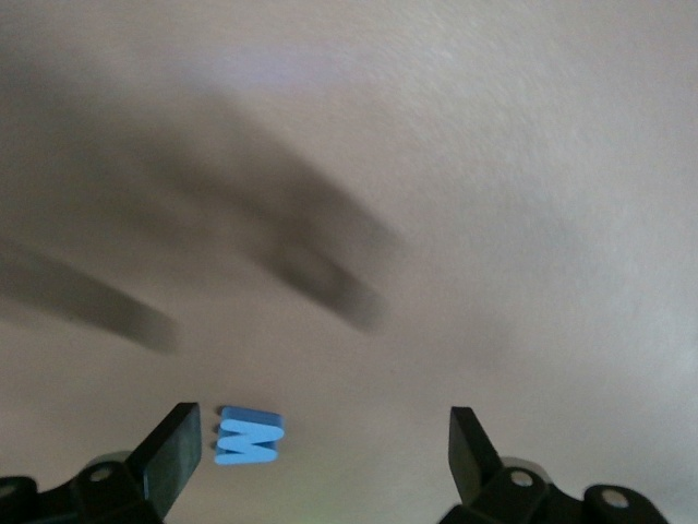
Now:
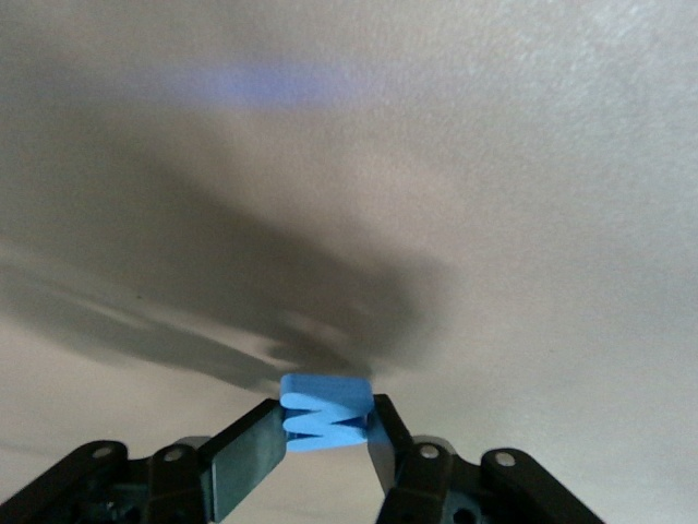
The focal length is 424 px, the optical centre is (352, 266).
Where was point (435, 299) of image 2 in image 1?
[309, 329]
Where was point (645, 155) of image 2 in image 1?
[432, 244]
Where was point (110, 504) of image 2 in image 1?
on the gripper
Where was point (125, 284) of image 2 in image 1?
[68, 306]
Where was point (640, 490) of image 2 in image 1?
hidden
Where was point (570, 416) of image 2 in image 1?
[408, 424]
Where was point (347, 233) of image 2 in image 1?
[250, 278]
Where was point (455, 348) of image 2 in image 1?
[323, 367]
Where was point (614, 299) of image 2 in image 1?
[427, 333]
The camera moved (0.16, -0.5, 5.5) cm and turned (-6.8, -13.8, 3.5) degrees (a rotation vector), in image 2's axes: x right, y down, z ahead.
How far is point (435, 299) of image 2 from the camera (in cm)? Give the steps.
In image 1: (309, 329)
Lens distortion: small
Corrected for the turn = (309, 329) rotated by (6.8, 13.8, -3.5) degrees = (414, 278)
Disparity in x = 414 - 435 = -21 px
Pixels from centre = 414 - 352 = 62 px
Depth = (focal length * move right - pixels from centre * move ahead) / disparity = (424 * 0.16 - 62 * 5.5) / (-21) = (67.84 - 341) / (-21) = -273.16 / (-21) = 13.0 cm
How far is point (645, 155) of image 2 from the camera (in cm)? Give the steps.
In image 1: (432, 244)
Lens distortion: small
Corrected for the turn = (432, 244) rotated by (6.8, 13.8, -3.5) degrees = (544, 180)
Disparity in x = 544 - 645 = -101 px
Pixels from centre = 544 - 352 = 192 px
Depth = (focal length * move right - pixels from centre * move ahead) / disparity = (424 * 0.16 - 192 * 5.5) / (-101) = (67.84 - 1056) / (-101) = -988.16 / (-101) = 9.8 cm
